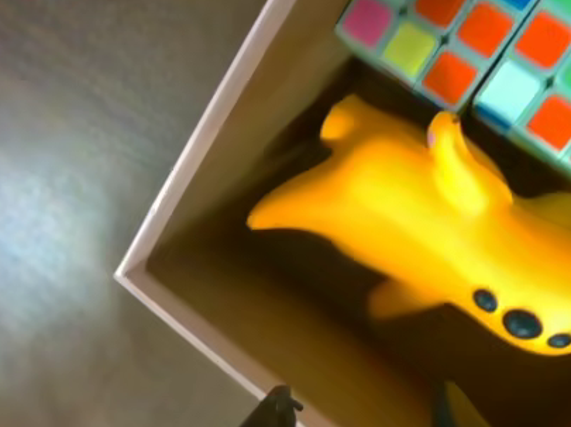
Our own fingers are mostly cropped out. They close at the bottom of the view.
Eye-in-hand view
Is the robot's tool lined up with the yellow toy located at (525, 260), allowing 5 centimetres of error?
no
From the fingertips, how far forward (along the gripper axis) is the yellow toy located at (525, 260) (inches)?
3.0 inches
